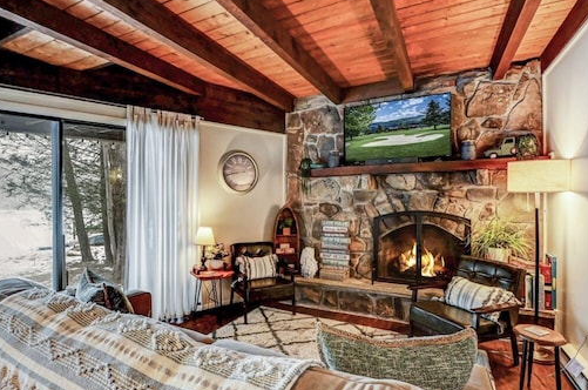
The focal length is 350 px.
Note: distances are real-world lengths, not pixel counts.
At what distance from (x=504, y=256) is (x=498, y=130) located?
4.48ft

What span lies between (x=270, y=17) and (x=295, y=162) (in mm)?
2509

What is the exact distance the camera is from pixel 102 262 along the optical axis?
3625 mm

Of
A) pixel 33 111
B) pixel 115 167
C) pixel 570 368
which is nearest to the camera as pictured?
pixel 570 368

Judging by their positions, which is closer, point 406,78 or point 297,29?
point 297,29

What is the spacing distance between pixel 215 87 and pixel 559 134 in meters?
3.65

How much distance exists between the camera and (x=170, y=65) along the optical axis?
3663 millimetres

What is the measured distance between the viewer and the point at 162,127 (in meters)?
3.91

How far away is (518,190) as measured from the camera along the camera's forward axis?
2.95 meters

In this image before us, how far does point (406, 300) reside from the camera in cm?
390

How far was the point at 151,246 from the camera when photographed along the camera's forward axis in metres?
3.79

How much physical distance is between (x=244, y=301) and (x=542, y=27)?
12.5 ft

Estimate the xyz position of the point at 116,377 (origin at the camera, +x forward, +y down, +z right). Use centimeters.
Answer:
(102, 54, -52)

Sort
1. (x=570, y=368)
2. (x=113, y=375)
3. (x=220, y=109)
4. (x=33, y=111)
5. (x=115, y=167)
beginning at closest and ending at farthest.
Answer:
(x=113, y=375) → (x=570, y=368) → (x=33, y=111) → (x=115, y=167) → (x=220, y=109)

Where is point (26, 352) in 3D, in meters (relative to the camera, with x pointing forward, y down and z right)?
(1.28, 0.58, -0.99)

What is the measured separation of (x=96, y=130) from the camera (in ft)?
11.9

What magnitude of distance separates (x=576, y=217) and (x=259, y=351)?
2.81 meters

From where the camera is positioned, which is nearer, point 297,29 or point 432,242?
point 297,29

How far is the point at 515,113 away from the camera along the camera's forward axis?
3.78 metres

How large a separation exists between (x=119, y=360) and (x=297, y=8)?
97.8 inches

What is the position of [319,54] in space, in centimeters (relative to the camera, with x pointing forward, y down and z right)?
(349, -138, 25)

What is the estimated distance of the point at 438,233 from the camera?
4.13 meters
